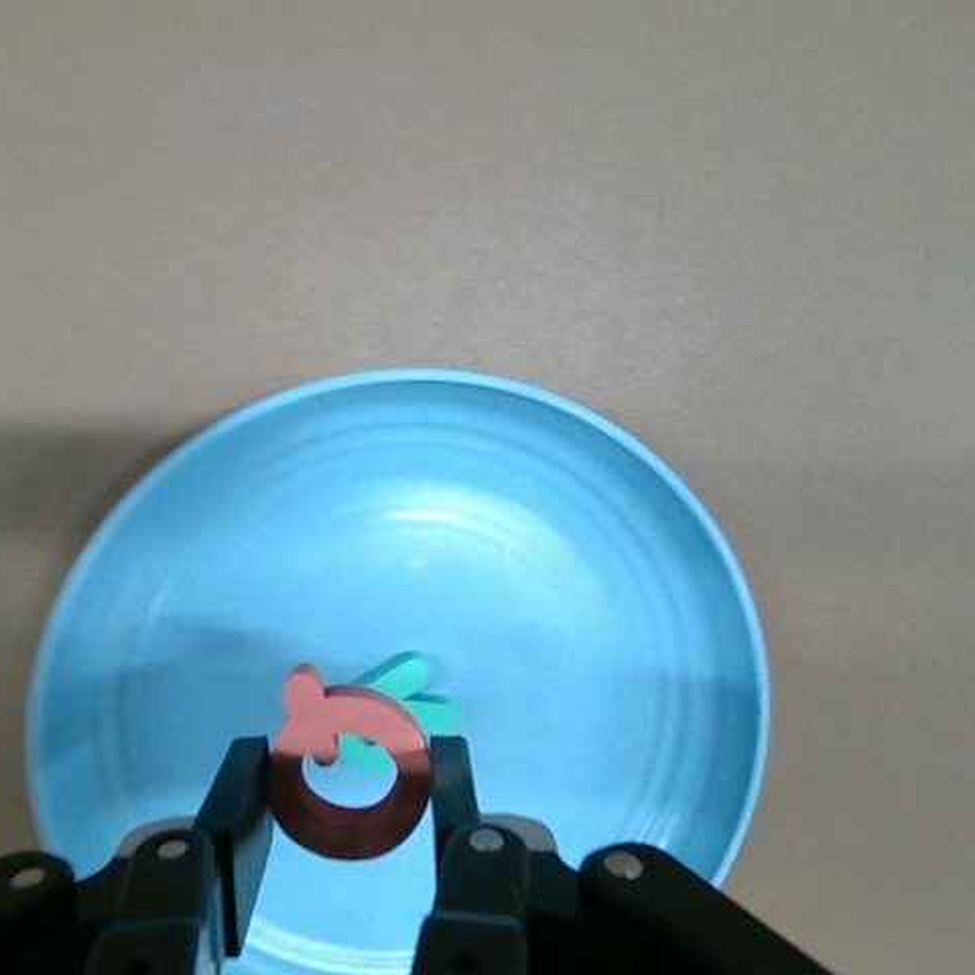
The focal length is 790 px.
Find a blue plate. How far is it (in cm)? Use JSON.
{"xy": [462, 523], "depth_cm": 22.0}
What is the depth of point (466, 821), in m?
0.124
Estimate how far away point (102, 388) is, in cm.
21.0
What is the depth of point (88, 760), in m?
0.205
